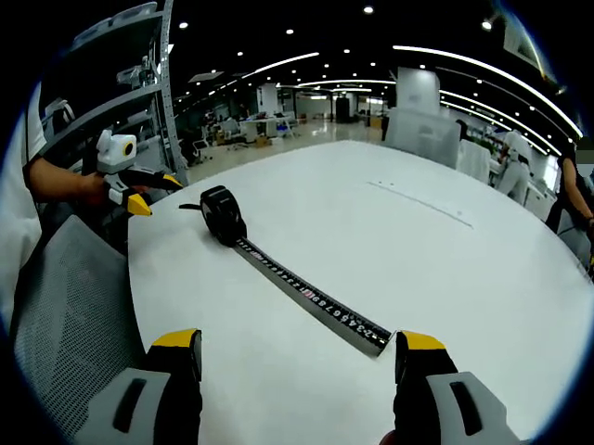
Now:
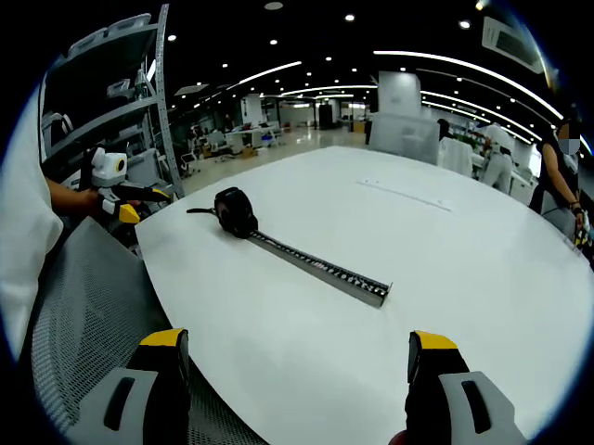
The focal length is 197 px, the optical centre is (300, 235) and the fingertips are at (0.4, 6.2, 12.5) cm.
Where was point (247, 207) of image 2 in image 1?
[232, 210]
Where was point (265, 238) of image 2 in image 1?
[252, 249]
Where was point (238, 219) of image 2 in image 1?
[222, 224]
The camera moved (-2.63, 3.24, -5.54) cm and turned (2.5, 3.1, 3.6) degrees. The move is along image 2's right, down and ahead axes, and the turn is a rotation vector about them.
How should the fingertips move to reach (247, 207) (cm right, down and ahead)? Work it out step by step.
In image 1: (232, 210)
Lens distortion: small
With the camera's turn undone = (232, 210) rotated by (-2.5, -3.1, -3.6) degrees = (219, 223)
Parallax in x = 219 - 247 = -28 px
Pixels from centre = 219 - 300 = -81 px
Depth = (focal length × move right - pixels from centre × move ahead) / parallax = (197 × (-2.63) - (-81) × (-5.54)) / (-28) = (-518.11 - 448.74) / (-28) = -966.85 / (-28) = 34.5 cm
Right of the camera ≈ -9.6 cm
Down from the camera ≈ -5.1 cm
Offset = (right, down, depth) - fingertips = (-9.6, -5.1, 34.5) - (0.4, 6.2, 12.5) = (-10.0, -11.3, 22.0) cm
If I closed now, would that point be between the fingertips? no
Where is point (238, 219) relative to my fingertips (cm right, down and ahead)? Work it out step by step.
In image 1: (222, 224)
Lens distortion: small
With the camera's turn undone = (222, 224) rotated by (-2.5, -3.1, -3.6) degrees = (209, 238)
Parallax in x = 209 - 238 = -29 px
Pixels from centre = 209 - 300 = -91 px
Depth = (focal length × move right - pixels from centre × move ahead) / parallax = (197 × (-2.63) - (-91) × (-5.54)) / (-29) = (-518.11 - 504.14) / (-29) = -1022.25 / (-29) = 35.2 cm
Right of the camera ≈ -11.5 cm
Down from the camera ≈ -3.0 cm
Offset = (right, down, depth) - fingertips = (-11.5, -3.0, 35.2) - (0.4, 6.2, 12.5) = (-11.9, -9.2, 22.7) cm
If I closed now, would that point be between the fingertips? no
